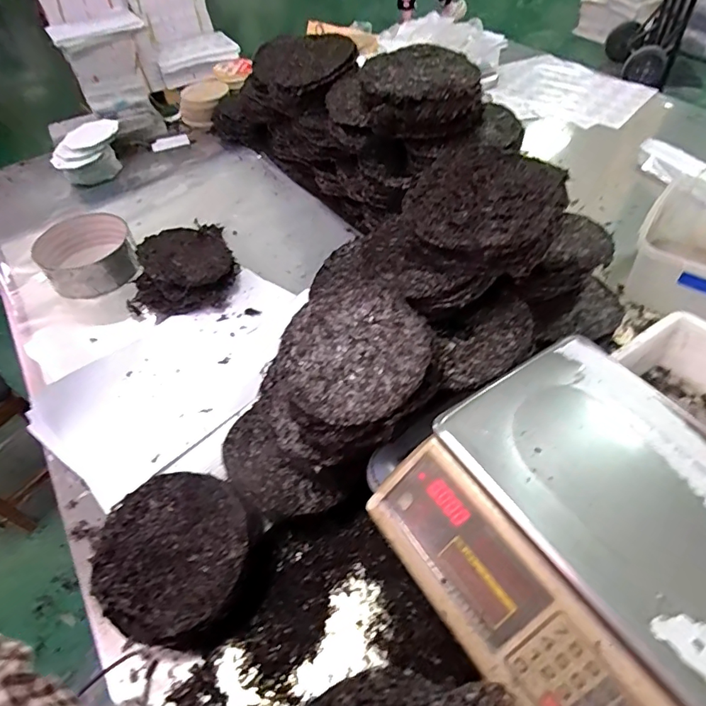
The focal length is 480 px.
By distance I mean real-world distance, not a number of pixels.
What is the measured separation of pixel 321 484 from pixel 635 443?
39.8 centimetres

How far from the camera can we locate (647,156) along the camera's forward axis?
1246 mm

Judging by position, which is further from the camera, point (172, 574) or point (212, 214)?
point (212, 214)

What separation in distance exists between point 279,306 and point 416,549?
60.2 cm

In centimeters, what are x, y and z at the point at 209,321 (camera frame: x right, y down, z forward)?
(-29.4, -6.4, 98.5)

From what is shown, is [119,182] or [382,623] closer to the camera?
[382,623]

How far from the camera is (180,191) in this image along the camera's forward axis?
4.223 ft

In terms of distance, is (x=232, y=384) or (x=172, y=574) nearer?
(x=172, y=574)

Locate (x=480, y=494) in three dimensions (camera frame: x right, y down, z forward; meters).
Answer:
(0.130, 0.144, 0.489)

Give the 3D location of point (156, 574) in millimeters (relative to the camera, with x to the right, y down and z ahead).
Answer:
(-252, 284, 616)

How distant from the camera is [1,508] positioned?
1.35 metres

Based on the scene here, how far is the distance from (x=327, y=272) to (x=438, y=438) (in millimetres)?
424

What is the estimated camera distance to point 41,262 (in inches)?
41.88

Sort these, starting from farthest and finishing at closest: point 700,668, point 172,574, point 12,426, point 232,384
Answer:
point 12,426 → point 232,384 → point 172,574 → point 700,668

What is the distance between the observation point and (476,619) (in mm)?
468

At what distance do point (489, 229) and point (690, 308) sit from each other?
0.51 meters

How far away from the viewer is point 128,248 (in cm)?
102.6

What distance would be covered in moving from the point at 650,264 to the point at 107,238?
1.16m

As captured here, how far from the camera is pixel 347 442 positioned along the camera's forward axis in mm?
591

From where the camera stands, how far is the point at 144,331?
3.213ft

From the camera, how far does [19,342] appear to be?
1006 millimetres

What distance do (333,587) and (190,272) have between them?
0.65 m

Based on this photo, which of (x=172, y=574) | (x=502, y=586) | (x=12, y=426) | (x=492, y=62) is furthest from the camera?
(x=492, y=62)
